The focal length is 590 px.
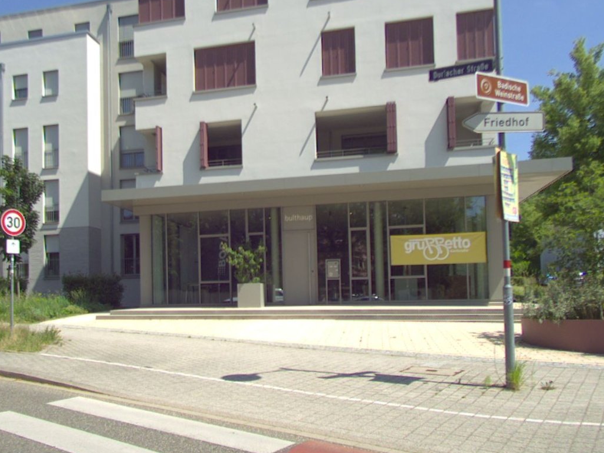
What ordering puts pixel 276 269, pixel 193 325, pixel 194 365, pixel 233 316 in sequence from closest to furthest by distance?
pixel 194 365 → pixel 193 325 → pixel 233 316 → pixel 276 269

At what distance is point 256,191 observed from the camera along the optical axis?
19960mm

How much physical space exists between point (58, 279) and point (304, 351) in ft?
71.1

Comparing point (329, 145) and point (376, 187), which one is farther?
point (329, 145)

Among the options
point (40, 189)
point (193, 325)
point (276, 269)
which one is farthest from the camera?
point (40, 189)

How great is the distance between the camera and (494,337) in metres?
13.6

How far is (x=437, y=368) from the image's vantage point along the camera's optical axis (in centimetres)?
920

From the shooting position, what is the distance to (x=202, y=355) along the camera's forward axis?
35.3 ft

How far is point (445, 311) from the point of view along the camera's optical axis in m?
17.3

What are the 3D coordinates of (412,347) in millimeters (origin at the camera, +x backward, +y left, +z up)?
(-12058, -2166, -2340)

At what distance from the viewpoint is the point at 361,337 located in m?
13.7

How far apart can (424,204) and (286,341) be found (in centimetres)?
949

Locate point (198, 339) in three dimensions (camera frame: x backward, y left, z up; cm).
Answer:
(-1349, 242, -257)

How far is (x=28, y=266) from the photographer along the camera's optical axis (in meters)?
29.1

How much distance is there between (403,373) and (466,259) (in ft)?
40.2

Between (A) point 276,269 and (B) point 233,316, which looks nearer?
(B) point 233,316

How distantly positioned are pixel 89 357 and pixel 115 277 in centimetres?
1562

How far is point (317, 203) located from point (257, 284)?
3574 millimetres

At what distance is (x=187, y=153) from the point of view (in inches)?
867

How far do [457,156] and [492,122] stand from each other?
13.1 m

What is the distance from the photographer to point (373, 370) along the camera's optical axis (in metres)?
9.15

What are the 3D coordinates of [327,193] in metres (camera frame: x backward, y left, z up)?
(-21.07, -0.82, 1.11)

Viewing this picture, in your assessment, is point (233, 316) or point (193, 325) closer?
point (193, 325)
